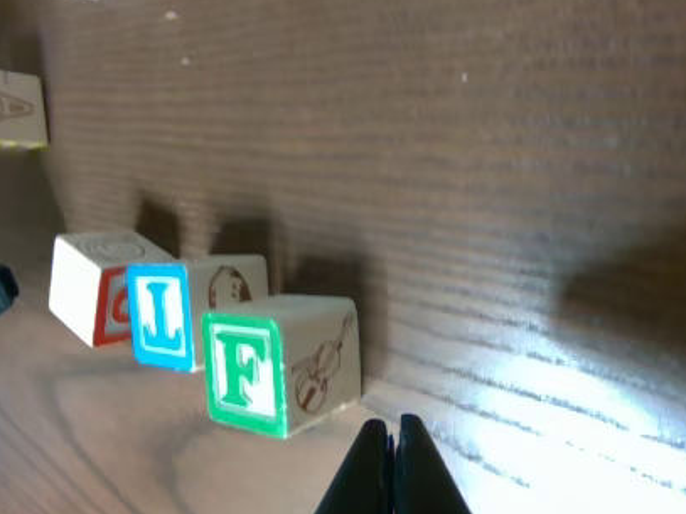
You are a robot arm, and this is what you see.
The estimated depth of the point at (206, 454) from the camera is 8 in.
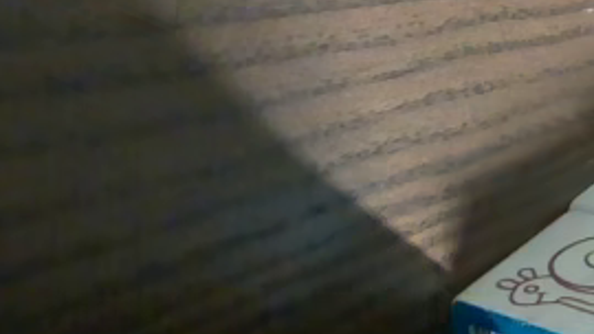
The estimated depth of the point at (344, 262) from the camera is 3 in.
